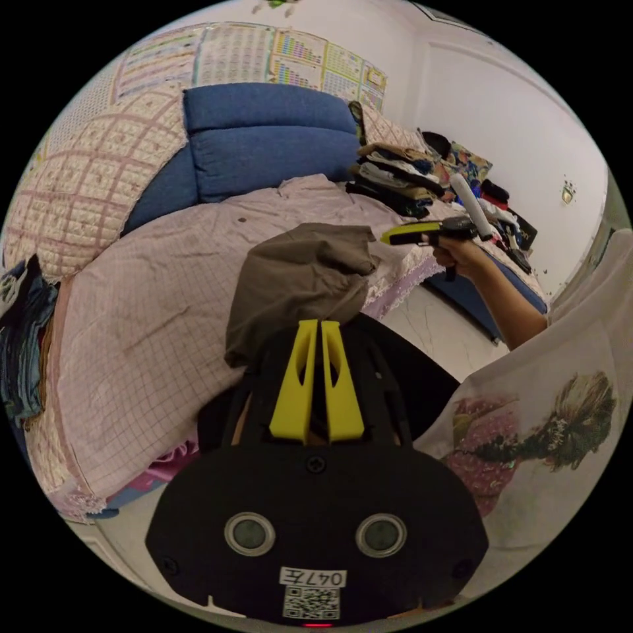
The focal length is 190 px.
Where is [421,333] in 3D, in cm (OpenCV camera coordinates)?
(107.1, 12.0, 180.9)

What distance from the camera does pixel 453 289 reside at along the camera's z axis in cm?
203.2

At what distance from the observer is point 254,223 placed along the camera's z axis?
2.730 ft

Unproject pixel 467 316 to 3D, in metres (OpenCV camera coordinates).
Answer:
(2.065, -0.082, 2.116)

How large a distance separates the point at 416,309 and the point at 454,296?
2.295 feet

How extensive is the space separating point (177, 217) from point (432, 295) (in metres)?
2.752

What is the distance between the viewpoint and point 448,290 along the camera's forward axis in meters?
2.090

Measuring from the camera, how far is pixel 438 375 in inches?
17.94

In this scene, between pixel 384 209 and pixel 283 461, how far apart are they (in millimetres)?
1517

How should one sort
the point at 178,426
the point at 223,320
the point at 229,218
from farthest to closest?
1. the point at 229,218
2. the point at 223,320
3. the point at 178,426

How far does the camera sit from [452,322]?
199.3cm

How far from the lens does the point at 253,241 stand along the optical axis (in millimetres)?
712

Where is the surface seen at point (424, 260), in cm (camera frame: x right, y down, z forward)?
(72.8, -43.1, 113.3)

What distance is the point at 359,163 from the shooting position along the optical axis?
4.122 ft

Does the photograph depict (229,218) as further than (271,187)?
No

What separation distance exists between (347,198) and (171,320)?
1.434m

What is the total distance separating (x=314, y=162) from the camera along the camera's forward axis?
126.7 cm

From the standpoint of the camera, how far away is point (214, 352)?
1.381 feet

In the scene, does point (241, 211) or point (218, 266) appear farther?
point (241, 211)

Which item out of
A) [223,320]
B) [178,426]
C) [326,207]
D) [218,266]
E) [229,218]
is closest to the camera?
[178,426]

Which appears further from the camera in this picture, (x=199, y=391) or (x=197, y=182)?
(x=197, y=182)

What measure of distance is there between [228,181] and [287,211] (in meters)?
0.537

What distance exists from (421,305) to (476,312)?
0.885 m
